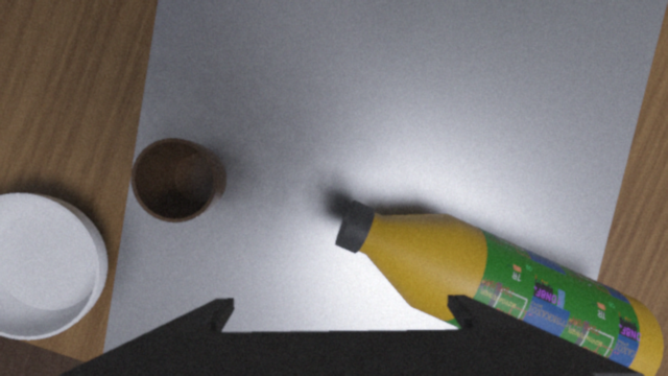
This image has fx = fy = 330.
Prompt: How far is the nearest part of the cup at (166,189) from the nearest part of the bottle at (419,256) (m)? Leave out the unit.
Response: 0.075

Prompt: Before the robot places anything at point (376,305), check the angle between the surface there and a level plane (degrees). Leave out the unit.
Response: 0

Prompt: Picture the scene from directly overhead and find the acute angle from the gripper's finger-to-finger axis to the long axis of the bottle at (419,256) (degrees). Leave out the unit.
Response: 25

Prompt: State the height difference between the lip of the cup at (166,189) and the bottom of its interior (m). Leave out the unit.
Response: 0.037

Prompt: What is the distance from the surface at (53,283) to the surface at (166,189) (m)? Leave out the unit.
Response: 0.103

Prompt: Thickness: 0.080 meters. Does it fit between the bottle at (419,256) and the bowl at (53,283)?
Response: Yes.

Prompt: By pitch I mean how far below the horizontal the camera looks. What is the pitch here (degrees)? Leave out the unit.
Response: 86

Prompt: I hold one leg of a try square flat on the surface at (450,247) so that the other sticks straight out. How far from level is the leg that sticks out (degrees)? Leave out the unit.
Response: 53

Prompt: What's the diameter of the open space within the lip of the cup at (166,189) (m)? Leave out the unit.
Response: 0.044

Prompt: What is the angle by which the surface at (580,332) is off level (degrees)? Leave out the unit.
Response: 3

